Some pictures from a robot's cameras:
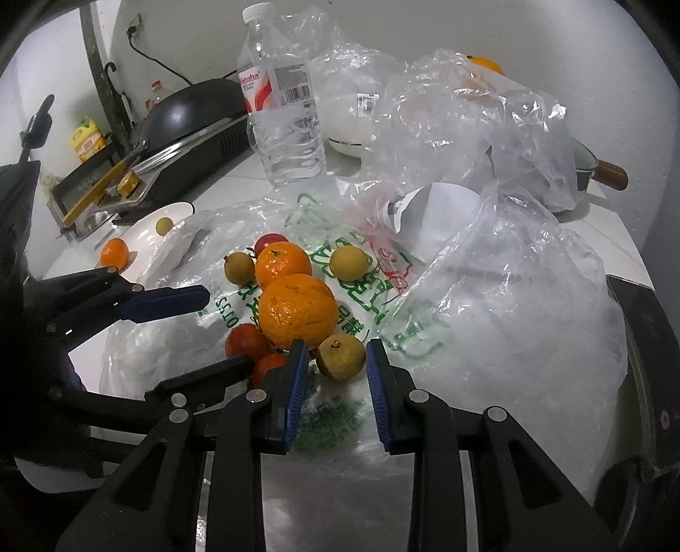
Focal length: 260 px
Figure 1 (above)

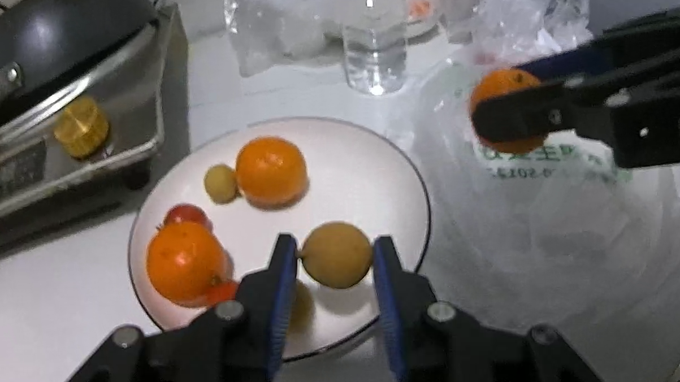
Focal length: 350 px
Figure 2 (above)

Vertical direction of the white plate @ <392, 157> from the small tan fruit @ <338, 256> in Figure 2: up
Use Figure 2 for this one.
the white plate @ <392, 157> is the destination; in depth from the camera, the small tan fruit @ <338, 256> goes farther
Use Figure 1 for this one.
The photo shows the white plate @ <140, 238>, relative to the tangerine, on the left.
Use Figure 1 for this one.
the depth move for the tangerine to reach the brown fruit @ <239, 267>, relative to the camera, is farther
